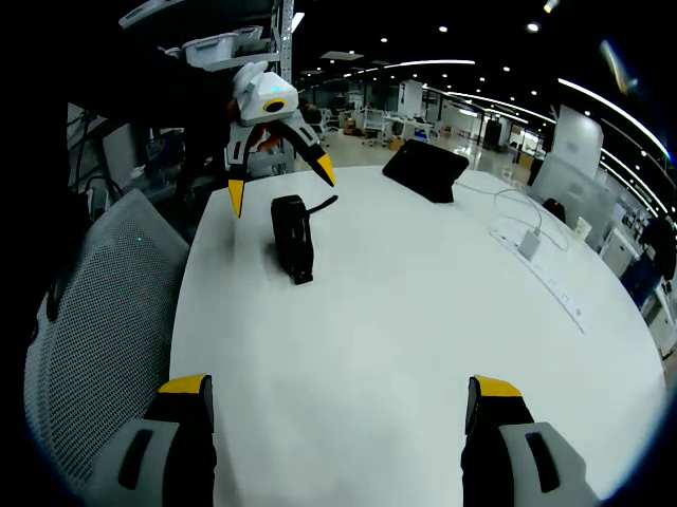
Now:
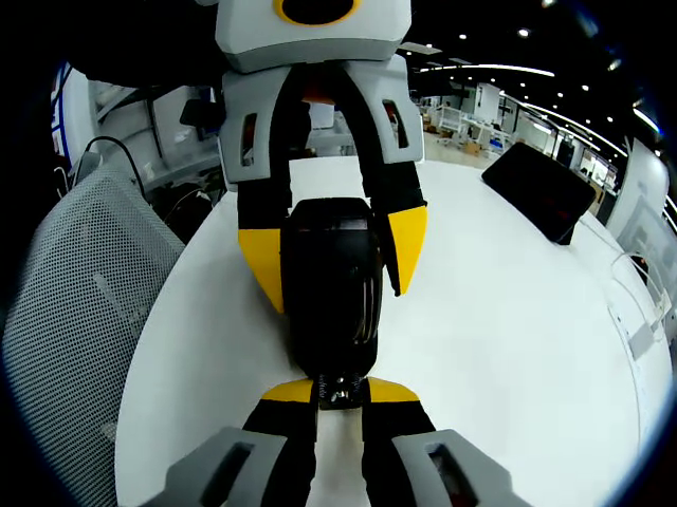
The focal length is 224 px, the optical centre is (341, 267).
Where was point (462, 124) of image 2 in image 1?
[386, 122]
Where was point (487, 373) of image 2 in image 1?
[377, 262]
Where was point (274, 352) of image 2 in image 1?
[269, 272]
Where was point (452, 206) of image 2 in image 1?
[356, 194]
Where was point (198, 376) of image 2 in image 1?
[229, 294]
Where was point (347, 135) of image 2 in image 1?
[278, 155]
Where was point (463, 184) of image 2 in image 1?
[368, 179]
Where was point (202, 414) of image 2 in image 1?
[237, 309]
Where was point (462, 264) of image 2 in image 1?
[359, 221]
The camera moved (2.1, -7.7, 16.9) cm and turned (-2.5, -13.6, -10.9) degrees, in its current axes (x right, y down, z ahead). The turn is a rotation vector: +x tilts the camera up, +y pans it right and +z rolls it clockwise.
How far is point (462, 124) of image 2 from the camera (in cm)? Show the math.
Same point in image 1: (386, 122)
Lens distortion: too large to triangulate
Depth by eye ~ 292.9 cm
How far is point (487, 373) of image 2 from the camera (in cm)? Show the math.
Same point in image 1: (377, 262)
Lens distortion: too large to triangulate
Depth by eye ~ 11.9 cm
